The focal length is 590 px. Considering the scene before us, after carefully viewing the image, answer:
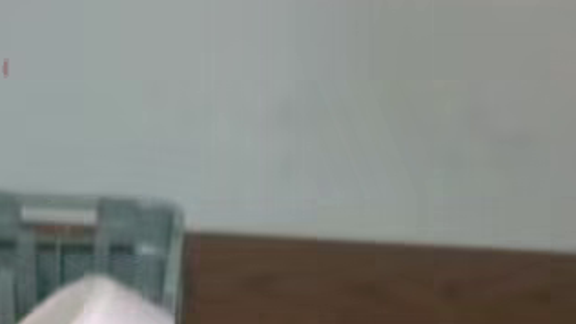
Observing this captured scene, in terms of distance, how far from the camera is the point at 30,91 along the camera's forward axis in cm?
60.1

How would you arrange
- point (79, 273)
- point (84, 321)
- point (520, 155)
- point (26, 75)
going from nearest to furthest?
point (84, 321), point (79, 273), point (26, 75), point (520, 155)

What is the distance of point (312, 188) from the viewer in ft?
2.162

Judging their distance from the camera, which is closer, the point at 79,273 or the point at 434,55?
the point at 79,273

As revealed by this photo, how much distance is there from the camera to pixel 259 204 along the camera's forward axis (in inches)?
26.06

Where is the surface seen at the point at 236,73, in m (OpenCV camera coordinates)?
(-0.052, -0.089, 0.608)

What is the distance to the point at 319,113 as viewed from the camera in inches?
24.77

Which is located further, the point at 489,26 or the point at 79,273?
the point at 489,26

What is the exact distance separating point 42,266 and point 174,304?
0.583ft

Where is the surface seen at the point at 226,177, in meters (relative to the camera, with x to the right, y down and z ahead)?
(-0.065, 0.017, 0.648)

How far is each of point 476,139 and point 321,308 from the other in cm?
26.0

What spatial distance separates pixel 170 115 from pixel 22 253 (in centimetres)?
20.1

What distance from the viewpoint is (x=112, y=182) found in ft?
2.104

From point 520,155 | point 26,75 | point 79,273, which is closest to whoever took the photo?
point 79,273

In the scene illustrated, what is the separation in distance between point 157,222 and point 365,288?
0.732ft

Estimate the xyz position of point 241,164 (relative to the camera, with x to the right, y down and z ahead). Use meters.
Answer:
(-0.049, 0.003, 0.644)

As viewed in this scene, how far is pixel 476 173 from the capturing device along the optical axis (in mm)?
667

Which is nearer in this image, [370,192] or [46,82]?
[46,82]

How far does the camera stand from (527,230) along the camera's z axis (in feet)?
2.293

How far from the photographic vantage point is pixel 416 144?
0.649m

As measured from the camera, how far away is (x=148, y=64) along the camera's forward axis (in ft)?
1.968

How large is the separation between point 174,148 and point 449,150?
0.300 meters

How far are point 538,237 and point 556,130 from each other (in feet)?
0.452
